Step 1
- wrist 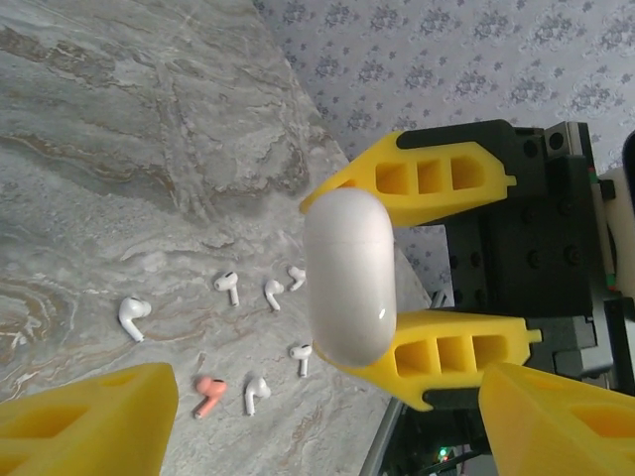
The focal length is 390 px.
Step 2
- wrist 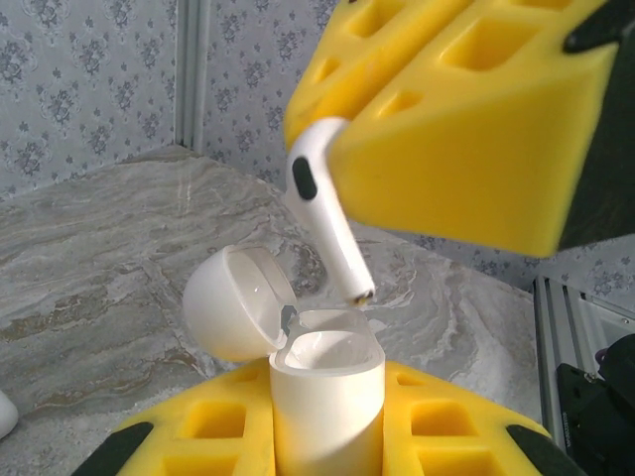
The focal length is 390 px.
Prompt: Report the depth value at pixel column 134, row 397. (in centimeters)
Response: 33.5cm

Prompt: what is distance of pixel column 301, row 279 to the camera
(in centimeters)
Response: 52.0cm

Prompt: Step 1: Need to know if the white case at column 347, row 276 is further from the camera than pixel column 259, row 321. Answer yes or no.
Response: No

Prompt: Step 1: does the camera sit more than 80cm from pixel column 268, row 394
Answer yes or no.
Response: No

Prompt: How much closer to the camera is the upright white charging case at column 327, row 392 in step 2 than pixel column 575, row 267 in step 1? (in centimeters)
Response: 5.5cm

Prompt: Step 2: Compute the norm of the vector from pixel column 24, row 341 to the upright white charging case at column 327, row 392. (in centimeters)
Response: 40.6cm

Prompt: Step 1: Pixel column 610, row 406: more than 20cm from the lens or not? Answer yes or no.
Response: No

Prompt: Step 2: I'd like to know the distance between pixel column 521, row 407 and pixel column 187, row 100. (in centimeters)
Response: 76.9cm

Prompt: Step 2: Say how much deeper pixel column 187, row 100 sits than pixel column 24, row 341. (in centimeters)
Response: 43.8cm

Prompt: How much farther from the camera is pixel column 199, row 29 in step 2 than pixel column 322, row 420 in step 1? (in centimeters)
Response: 33.2cm

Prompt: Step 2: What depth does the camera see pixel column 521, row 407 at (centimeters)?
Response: 42.1cm

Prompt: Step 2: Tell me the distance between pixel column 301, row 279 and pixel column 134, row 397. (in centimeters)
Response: 24.6cm

